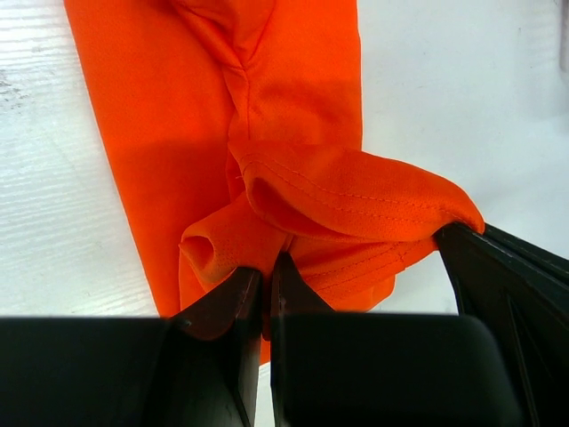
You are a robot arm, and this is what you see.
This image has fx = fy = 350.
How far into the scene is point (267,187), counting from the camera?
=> Roughly 130mm from the viewpoint.
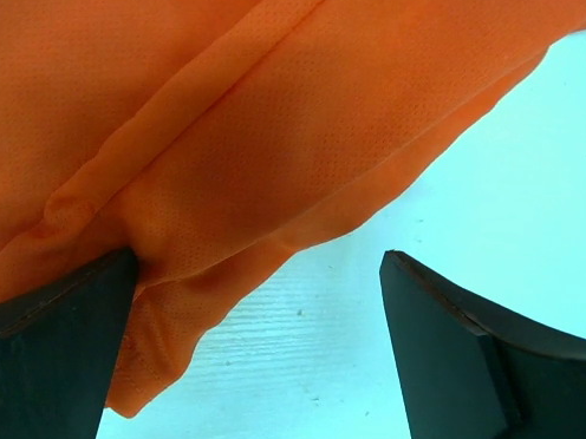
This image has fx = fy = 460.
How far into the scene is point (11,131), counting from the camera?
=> Roughly 117mm from the viewpoint.
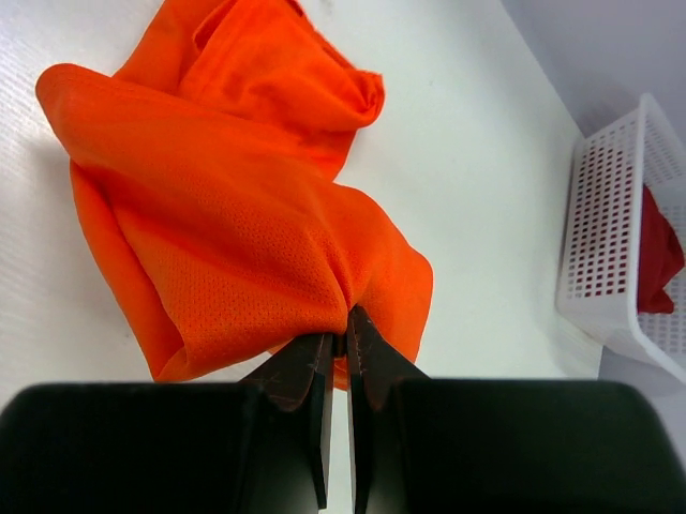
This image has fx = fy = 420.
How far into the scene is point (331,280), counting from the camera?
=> Roughly 121mm from the viewpoint.
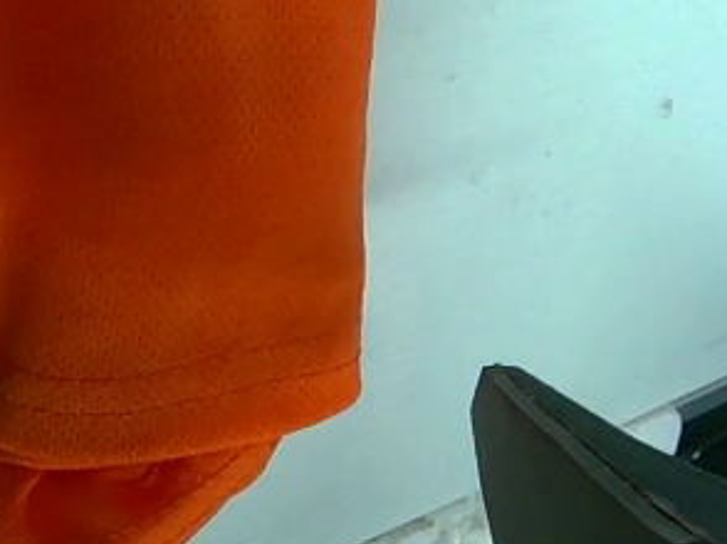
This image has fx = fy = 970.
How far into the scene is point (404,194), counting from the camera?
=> Roughly 184mm from the viewpoint.
